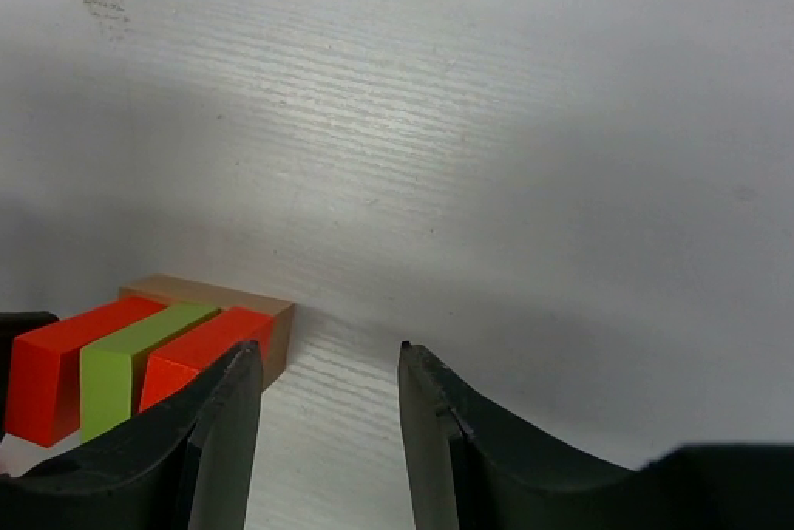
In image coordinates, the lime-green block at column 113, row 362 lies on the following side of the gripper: left.
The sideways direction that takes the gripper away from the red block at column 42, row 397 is right.
